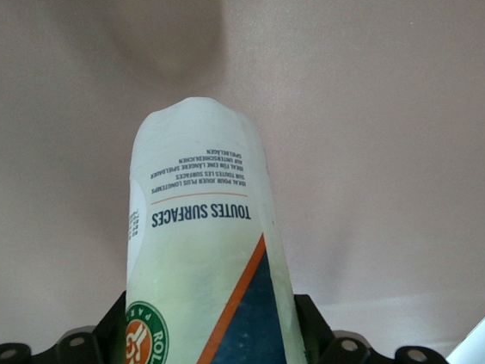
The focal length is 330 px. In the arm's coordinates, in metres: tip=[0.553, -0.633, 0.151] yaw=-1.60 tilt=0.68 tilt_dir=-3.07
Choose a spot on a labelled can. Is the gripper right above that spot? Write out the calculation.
Labelled can: pixel (213, 323)
Where the gripper would land: (208, 134)
Error right in the image ≈ 0.001 m
Error up in the image ≈ 0.051 m (measured in the arm's xy plane; from this camera angle, the point appears below the landing spot)
Image right, in the arm's axes = (cos(yaw), sin(yaw)) = (cos(-1.60), sin(-1.60)) = (-0.029, -1.000)
Image up, in the arm's axes = (-sin(yaw), cos(yaw)) = (1.000, -0.029)
Move = error right × image right + error up × image up = 0.001 × (-0.029, -1.000) + 0.051 × (1.000, -0.029) = (0.051, -0.002) m
Goal = tip + move = (0.553, -0.633) + (0.051, -0.002) = (0.604, -0.635) m
Length of the move = √(0.051² + (-0.002)²) = 0.051 m
Lined up (within 0.02 m)? 0.051 ≥ 0.02, so no
